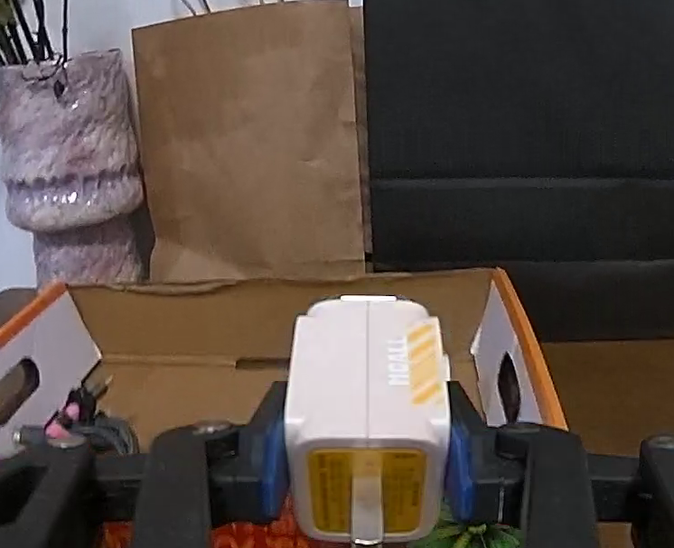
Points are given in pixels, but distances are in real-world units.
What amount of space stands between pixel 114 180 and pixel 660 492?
1.846ft

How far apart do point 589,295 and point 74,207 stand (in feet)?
1.417

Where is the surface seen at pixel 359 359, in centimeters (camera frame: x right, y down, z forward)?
(0.4, 1.7, 13.0)

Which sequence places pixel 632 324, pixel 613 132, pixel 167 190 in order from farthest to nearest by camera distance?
pixel 167 190
pixel 632 324
pixel 613 132

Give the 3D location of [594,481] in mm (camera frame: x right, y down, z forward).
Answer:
(37, 30, 89)

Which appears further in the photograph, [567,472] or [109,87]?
[109,87]

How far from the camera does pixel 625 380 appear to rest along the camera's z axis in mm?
436

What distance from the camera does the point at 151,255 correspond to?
0.654 m

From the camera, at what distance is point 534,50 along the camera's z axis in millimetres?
444

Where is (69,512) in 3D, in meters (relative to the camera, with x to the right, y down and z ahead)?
(-0.033, 0.030, 0.075)

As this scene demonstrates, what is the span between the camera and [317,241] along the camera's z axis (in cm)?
56.2

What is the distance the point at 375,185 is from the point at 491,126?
9.7cm

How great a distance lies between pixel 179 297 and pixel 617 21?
14.91 inches

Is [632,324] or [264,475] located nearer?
[264,475]

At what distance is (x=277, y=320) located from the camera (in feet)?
1.610

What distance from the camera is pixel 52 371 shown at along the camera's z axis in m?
0.447

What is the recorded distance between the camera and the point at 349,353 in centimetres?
13.1

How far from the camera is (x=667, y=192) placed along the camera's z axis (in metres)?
0.452

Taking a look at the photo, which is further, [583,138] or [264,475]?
[583,138]

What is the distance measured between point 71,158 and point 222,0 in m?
0.202

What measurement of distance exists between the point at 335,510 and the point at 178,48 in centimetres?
52.3

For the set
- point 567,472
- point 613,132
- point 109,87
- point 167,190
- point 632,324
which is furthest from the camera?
point 167,190

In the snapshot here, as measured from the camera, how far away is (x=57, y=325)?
0.468m
